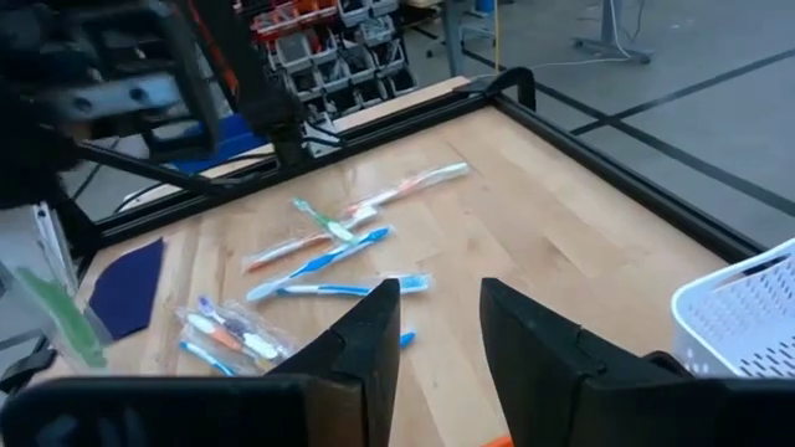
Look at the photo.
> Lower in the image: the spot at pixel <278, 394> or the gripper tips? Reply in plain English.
In the image, the spot at pixel <278, 394> appears lower than the gripper tips.
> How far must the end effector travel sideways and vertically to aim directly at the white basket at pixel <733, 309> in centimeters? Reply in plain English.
The end effector points straight at the white basket at pixel <733, 309> after shifting 22.2 cm to the right and 9.7 cm down.
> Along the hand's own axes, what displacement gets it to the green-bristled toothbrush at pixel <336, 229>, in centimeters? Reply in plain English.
Measured from the fingertips in the gripper frame, the green-bristled toothbrush at pixel <336, 229> lies 9.5 cm to the left, 13.7 cm down and 40.1 cm forward.
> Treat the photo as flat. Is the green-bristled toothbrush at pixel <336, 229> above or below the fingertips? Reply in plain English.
In the photo, the green-bristled toothbrush at pixel <336, 229> is above the fingertips.
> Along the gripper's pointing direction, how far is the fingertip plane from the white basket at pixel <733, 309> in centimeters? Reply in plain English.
The gripper's remaining advance to be level with the white basket at pixel <733, 309> is 14.3 cm.
